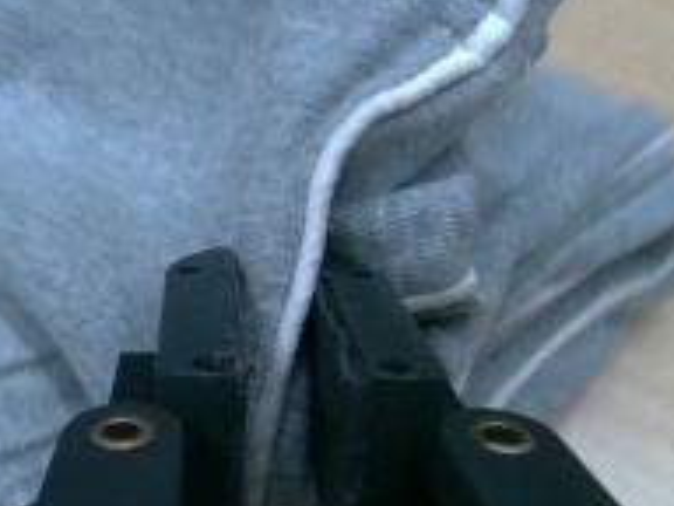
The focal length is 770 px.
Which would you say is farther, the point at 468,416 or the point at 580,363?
the point at 580,363

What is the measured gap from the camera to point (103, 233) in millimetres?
114

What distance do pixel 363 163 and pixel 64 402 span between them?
0.059 metres

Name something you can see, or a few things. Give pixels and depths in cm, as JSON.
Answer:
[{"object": "white-piped hem", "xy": [377, 117], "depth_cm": 9.5}]

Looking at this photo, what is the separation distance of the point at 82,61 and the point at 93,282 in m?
0.051

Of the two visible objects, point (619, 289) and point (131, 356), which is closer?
point (131, 356)

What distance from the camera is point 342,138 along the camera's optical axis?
0.094 meters

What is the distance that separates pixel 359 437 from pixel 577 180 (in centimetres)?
6.7

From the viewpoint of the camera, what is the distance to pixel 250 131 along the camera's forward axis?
0.351 feet

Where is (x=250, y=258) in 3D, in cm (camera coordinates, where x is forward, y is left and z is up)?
(9.7, 1.1, -0.1)

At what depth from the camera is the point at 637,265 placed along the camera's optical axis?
0.145 meters

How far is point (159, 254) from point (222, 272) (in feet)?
0.065

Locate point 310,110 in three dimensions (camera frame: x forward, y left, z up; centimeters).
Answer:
(9.8, 0.4, 1.8)

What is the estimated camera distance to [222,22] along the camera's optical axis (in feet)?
0.441

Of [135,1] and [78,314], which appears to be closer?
[78,314]

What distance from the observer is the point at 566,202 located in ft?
0.421

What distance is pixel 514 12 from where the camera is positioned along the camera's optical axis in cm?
9.9

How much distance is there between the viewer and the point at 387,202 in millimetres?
99
